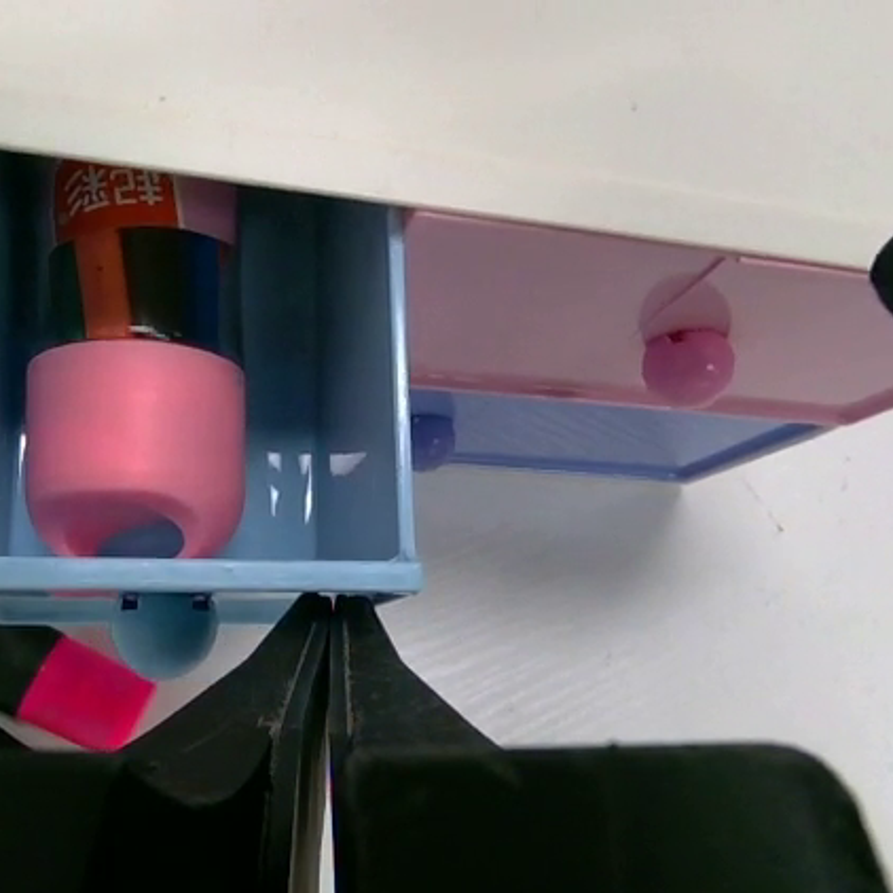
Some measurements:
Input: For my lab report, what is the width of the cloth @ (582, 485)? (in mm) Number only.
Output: Not in frame
Input: At which pixel can you see a pink cap, and how far away, in mm?
Output: (87, 693), 240 mm
Input: Locate the pink drawer with one point.
Output: (572, 318)
